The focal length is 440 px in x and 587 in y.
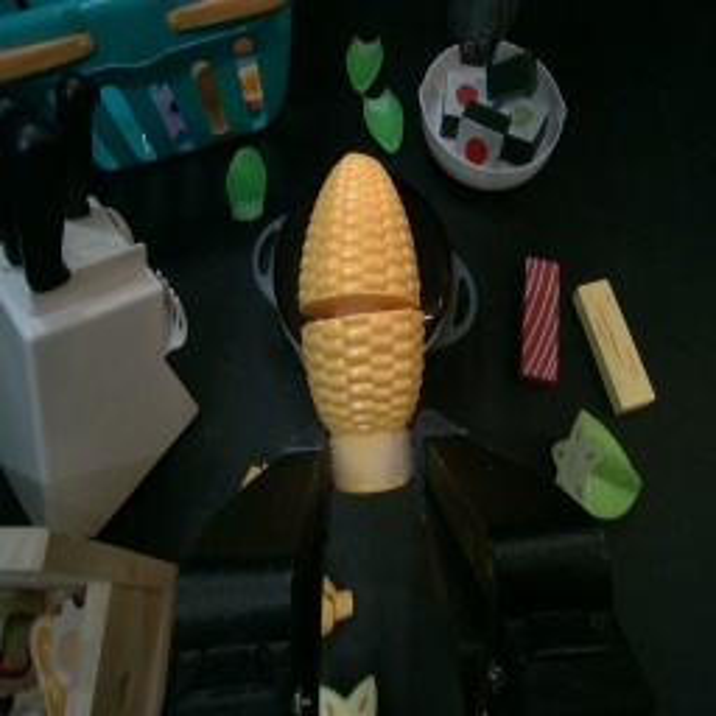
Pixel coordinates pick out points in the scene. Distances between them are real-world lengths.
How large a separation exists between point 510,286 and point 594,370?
3.02 inches

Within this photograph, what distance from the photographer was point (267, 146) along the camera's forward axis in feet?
1.28

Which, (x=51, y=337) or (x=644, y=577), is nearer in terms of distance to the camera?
(x=51, y=337)

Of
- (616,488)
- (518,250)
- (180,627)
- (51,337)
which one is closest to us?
(180,627)

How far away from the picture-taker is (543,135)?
1.211 feet

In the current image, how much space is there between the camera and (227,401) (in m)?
0.32

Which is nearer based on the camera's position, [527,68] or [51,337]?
[51,337]

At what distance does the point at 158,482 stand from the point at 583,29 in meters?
0.49

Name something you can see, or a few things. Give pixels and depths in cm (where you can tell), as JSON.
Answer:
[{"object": "table", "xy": [448, 395], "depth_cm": 31.7}, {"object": "cob", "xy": [364, 295]}]

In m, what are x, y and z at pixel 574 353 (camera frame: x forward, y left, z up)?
(0.325, -0.161, 0.004)

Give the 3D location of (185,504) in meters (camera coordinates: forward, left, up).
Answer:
(0.294, 0.116, -0.073)

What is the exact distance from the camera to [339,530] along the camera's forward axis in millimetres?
289

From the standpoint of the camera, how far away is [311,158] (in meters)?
0.39

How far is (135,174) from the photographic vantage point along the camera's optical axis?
0.38 meters

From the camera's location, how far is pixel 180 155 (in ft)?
1.27

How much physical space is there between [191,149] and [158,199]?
0.04 metres

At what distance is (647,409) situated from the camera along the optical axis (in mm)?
311

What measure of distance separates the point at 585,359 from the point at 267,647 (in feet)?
1.03
